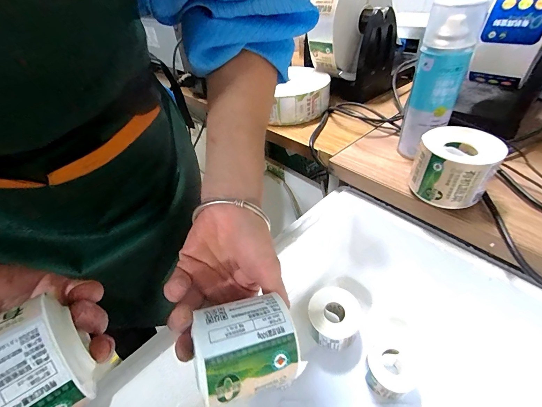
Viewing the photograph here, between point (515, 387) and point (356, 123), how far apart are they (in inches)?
16.32

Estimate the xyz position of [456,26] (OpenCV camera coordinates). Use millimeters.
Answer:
(190, -182, 279)

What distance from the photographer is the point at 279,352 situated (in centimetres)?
16.2

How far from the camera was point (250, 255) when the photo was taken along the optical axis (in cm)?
21.0

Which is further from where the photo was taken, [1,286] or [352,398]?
[352,398]

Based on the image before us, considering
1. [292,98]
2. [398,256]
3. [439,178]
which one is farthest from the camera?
[292,98]

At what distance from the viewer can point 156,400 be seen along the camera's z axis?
0.306m

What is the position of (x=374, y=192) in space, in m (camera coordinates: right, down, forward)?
(0.138, -0.014, 0.361)

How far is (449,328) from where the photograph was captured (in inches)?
14.74

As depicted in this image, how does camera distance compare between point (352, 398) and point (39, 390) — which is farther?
point (352, 398)

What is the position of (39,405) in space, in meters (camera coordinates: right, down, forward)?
(-0.112, 0.098, 0.131)

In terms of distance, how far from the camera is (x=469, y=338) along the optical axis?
0.354 m

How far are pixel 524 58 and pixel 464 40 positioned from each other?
0.122 meters

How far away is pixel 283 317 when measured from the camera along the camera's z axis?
0.173 meters

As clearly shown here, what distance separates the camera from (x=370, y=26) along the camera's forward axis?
465 millimetres

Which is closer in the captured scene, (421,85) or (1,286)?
(1,286)

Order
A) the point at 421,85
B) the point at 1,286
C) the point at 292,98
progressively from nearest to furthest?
the point at 1,286 → the point at 421,85 → the point at 292,98

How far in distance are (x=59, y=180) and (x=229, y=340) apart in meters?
0.279

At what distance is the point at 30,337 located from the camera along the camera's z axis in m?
0.135

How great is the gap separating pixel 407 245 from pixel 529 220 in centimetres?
12.3

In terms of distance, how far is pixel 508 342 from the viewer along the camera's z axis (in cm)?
31.9

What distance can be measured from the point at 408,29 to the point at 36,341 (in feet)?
2.542

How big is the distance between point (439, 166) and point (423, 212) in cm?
6.8
